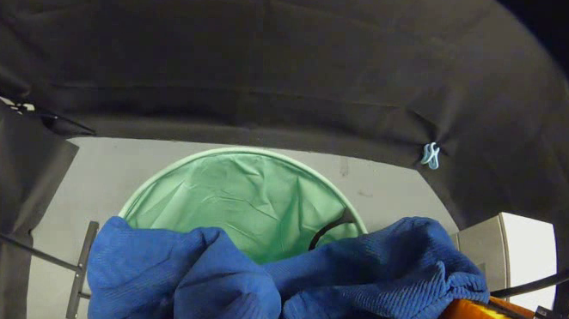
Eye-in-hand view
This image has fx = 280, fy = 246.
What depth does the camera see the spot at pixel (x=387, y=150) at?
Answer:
1.051 meters
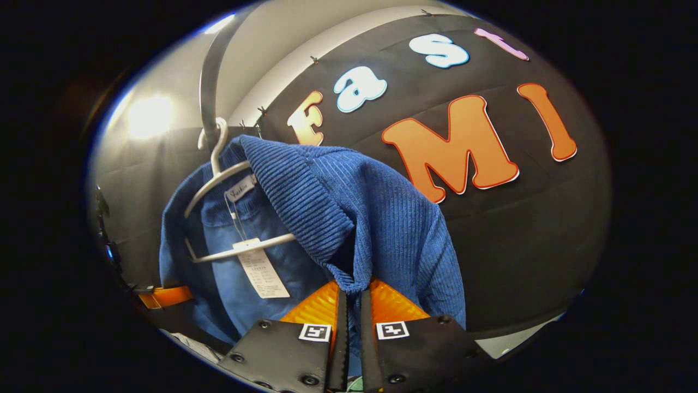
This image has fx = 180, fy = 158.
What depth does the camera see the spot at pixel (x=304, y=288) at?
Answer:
0.185 meters
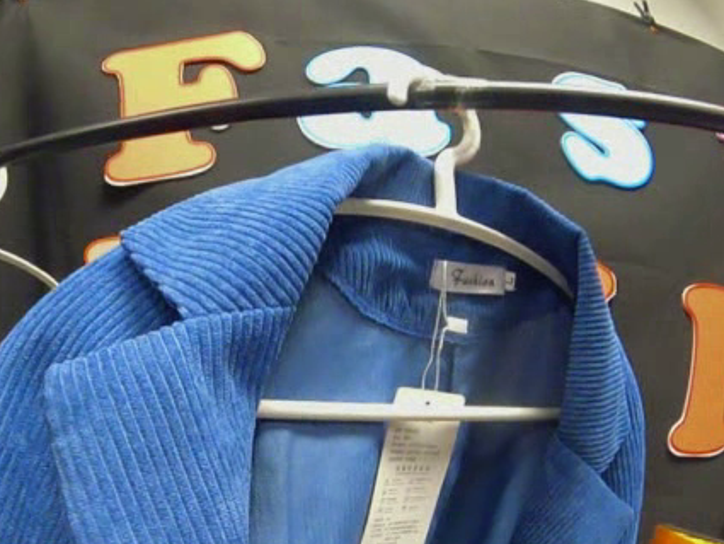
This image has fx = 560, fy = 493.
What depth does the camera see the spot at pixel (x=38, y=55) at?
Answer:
0.896 meters
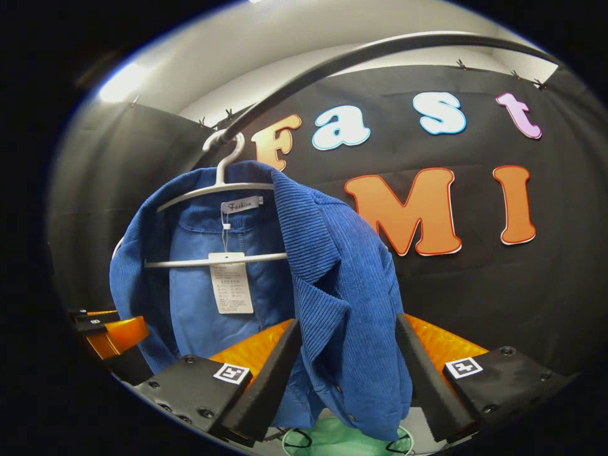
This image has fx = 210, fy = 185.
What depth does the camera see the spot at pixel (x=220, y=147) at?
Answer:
0.255 meters
